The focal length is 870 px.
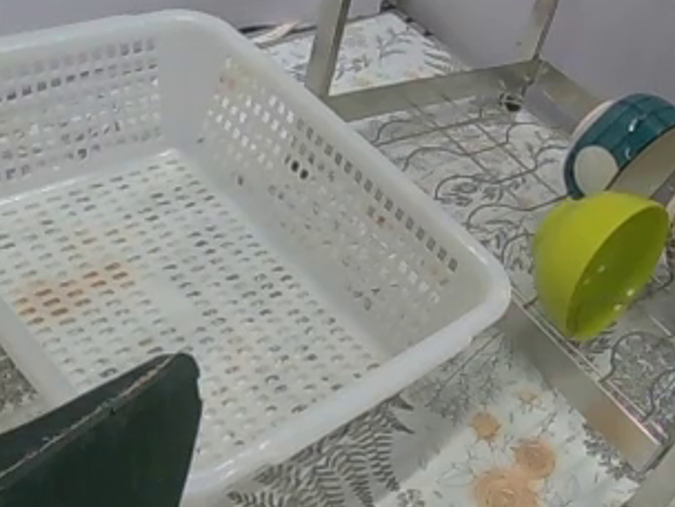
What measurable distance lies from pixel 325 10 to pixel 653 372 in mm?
366

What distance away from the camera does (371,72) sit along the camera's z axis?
86.7 cm

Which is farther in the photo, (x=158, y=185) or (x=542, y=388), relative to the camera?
(x=158, y=185)

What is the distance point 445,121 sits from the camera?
32.40 inches

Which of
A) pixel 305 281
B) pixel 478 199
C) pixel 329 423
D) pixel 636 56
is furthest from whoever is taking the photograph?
pixel 636 56

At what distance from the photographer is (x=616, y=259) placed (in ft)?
2.00

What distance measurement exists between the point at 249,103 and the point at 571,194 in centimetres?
27.7

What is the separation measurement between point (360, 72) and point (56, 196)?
33.9cm

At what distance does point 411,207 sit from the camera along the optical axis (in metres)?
0.56

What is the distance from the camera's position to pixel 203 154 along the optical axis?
27.42 inches

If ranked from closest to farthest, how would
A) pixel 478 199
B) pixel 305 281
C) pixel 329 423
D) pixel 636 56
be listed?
pixel 329 423
pixel 305 281
pixel 478 199
pixel 636 56

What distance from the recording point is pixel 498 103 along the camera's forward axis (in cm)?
86.2

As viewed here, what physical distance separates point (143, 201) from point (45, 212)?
66mm

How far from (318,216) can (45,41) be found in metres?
0.21

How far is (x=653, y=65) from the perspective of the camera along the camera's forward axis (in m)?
0.81

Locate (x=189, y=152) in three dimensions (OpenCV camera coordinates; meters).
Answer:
(-0.112, -0.078, 0.702)

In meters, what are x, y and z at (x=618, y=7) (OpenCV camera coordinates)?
(0.271, -0.238, 0.818)

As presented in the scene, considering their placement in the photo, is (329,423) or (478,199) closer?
(329,423)

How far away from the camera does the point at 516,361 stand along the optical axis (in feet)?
2.04

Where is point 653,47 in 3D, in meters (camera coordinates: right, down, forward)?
(0.303, -0.198, 0.805)

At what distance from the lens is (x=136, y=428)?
0.417ft

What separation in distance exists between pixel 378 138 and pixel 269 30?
0.682 feet

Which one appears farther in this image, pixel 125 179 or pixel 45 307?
pixel 125 179
